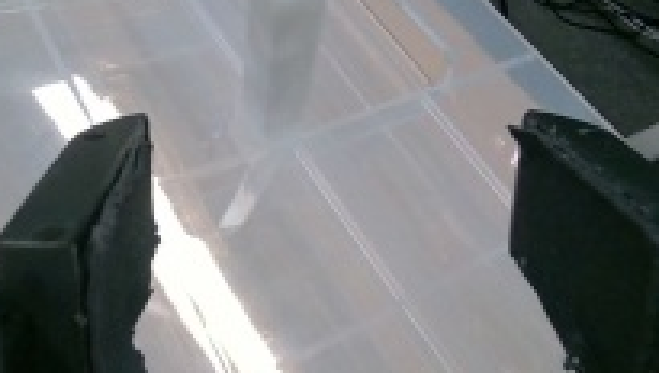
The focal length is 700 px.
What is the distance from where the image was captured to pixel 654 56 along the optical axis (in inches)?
69.48

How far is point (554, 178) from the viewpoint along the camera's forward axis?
0.094 m

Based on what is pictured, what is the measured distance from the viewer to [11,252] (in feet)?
0.220

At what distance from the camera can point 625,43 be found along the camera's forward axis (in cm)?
176.2
